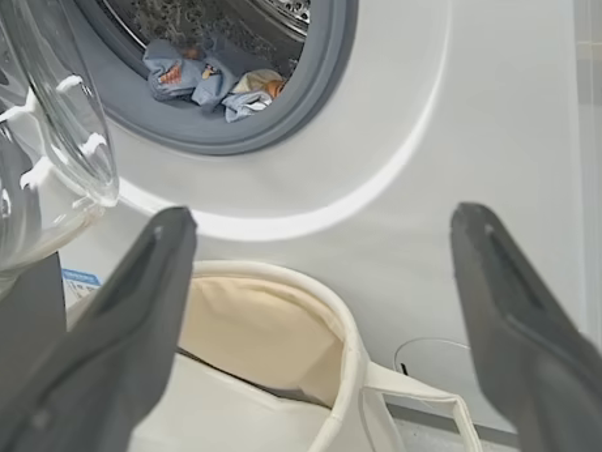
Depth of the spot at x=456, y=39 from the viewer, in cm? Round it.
37 centimetres

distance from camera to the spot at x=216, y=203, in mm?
599 millimetres

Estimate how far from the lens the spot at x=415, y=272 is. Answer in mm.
503 millimetres

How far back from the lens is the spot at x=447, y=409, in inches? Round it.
19 inches

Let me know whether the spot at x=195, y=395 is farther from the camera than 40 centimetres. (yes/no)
Yes

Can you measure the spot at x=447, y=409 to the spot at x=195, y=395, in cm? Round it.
26 centimetres

